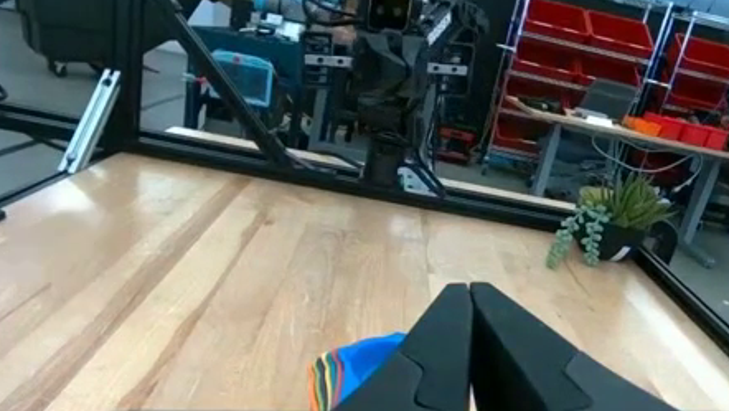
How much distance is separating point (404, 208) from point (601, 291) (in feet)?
0.905

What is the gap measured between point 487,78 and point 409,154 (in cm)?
381.2

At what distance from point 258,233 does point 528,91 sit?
13.165 ft

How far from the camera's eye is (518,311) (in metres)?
0.087

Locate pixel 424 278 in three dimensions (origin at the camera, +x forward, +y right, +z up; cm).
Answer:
(54.7, 6.3, -7.5)

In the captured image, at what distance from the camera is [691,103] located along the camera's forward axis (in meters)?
4.198

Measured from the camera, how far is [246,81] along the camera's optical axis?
264.7 cm

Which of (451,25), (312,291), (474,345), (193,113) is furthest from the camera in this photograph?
(193,113)

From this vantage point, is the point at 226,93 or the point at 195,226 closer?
the point at 195,226

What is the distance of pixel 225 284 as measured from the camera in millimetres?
468

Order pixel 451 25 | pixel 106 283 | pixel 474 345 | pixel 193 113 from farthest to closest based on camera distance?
pixel 193 113 → pixel 451 25 → pixel 106 283 → pixel 474 345

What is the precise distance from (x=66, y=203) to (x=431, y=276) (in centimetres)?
37.9

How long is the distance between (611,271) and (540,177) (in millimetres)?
2990

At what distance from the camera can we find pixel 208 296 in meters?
0.447

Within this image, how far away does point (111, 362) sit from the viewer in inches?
13.98

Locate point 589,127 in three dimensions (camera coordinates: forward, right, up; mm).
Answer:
(3113, 1361, 469)

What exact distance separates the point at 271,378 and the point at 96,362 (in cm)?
11.0

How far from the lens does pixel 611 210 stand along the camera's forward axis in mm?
654

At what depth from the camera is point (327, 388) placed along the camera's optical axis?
269mm

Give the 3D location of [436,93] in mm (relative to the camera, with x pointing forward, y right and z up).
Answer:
(581, 79, 123)

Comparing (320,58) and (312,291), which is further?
(320,58)

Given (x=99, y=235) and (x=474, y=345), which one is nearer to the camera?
(x=474, y=345)

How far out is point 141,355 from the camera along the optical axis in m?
0.366
